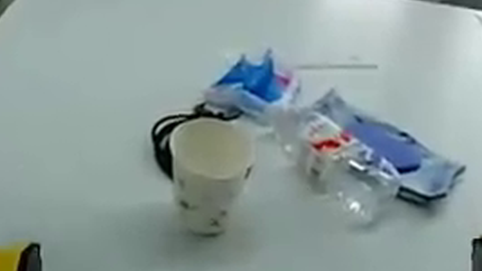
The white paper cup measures 5.6 cm across.
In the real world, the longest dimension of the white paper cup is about 9.7 cm.
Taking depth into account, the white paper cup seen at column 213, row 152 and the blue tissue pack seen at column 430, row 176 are 26.4 cm apart.
